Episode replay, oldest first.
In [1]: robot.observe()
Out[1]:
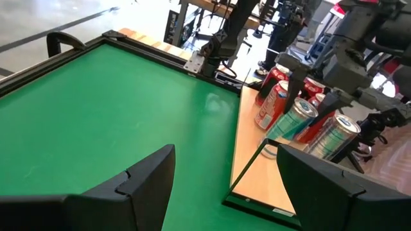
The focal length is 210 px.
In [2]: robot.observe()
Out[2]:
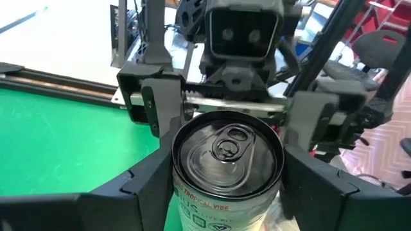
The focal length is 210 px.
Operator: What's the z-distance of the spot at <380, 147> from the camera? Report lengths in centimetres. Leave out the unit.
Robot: 173.2
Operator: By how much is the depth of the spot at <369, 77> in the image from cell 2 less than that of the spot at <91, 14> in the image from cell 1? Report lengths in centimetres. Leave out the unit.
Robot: 80.8
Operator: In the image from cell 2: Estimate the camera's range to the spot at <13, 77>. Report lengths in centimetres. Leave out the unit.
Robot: 49.3
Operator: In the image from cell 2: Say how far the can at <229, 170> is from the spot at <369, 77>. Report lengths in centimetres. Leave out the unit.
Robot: 236.4
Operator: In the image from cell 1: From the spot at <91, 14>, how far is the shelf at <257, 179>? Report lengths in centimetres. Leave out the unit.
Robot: 316.9
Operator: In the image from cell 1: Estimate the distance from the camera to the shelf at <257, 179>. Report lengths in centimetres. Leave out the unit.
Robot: 41.3
